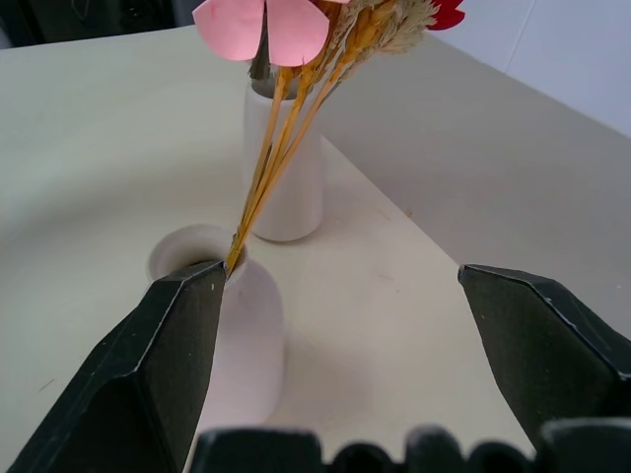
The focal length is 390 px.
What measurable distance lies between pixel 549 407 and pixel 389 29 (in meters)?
0.13

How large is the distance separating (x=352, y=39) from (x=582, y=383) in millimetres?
128

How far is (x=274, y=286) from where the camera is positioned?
0.20 meters

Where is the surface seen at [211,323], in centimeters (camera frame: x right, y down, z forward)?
(-2.4, 2.1, 9.3)

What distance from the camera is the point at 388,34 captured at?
0.455 feet

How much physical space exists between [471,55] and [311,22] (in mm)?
703

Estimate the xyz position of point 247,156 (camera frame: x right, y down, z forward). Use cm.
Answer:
(-5.1, -6.5, 31.7)

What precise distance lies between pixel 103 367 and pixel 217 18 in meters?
0.10

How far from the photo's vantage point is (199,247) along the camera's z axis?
19.5cm

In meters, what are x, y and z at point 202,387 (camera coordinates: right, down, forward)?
(-0.023, 0.033, 0.084)

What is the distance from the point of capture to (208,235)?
19.3 centimetres

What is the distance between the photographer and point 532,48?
605mm

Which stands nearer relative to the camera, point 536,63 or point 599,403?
point 599,403

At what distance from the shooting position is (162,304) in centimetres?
7.0

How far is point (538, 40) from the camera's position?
0.59 meters

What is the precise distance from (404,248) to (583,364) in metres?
0.34

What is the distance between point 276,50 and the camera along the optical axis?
0.12 metres

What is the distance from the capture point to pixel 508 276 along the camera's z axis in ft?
0.27

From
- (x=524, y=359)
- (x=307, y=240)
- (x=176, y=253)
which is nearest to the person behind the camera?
(x=524, y=359)

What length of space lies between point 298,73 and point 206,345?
3.95 inches

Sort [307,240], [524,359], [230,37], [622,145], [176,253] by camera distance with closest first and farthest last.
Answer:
[524,359]
[230,37]
[176,253]
[307,240]
[622,145]

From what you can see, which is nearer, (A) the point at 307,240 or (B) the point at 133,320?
(B) the point at 133,320

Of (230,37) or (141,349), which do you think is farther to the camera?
(230,37)
